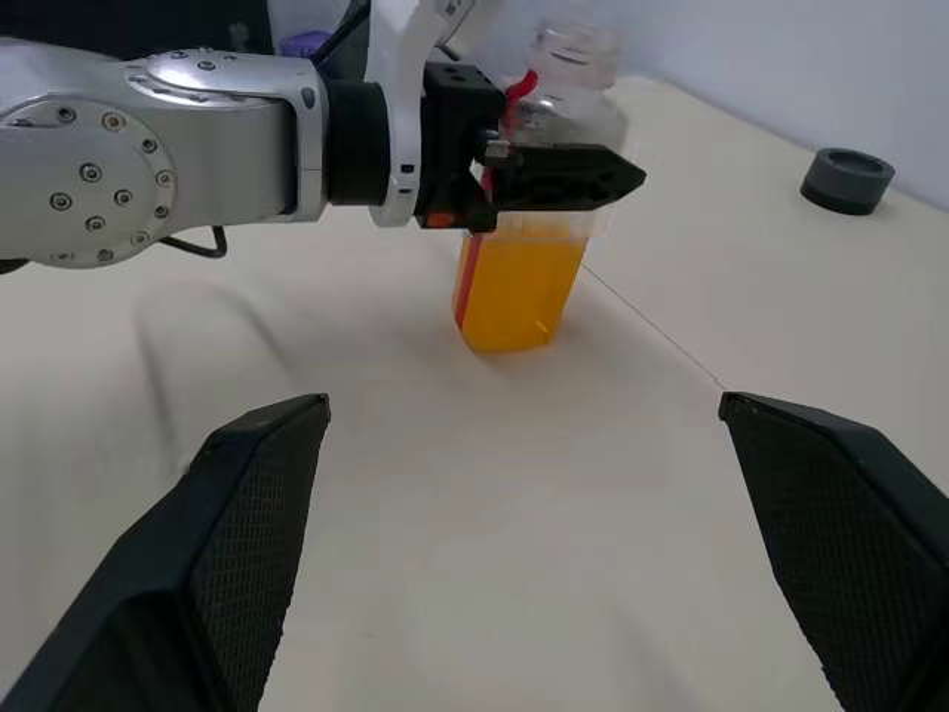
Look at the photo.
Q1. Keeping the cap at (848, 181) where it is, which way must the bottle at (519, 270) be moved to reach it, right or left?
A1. Right.

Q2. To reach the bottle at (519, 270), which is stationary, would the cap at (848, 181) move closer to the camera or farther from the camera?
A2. Closer.

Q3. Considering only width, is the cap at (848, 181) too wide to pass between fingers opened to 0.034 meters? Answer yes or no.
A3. Yes.

